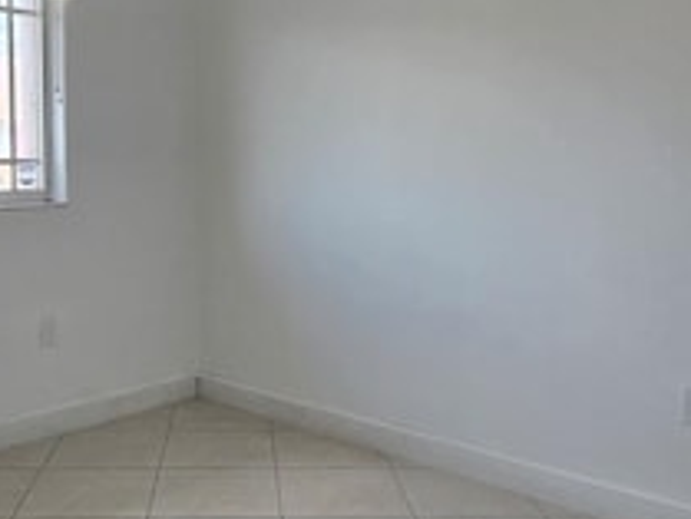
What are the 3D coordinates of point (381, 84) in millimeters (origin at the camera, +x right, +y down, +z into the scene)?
(130, -693, 3254)

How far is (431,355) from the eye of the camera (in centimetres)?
326

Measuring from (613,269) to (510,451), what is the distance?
0.77 meters

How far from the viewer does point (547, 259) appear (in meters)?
2.90

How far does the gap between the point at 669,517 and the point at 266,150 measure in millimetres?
2095

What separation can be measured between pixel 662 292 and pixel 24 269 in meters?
2.38

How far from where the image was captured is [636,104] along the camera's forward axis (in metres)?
2.66

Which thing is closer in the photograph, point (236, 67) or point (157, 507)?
point (157, 507)

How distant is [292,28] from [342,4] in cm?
28

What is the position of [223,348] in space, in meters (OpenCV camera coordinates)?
(-0.60, 0.42, 3.97)

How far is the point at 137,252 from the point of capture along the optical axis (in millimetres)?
3737

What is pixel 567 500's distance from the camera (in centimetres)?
293

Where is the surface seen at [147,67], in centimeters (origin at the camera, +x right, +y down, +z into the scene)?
(-91, -87, 366)

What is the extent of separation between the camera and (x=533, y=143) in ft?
9.45

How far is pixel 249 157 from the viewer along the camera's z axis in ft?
12.3

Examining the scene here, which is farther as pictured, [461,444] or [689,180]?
[461,444]

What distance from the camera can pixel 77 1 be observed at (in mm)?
3360

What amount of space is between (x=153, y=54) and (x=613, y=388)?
236 centimetres

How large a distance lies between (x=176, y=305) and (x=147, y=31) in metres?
1.29

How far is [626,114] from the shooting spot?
8.79 ft

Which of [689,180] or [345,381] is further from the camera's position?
[345,381]
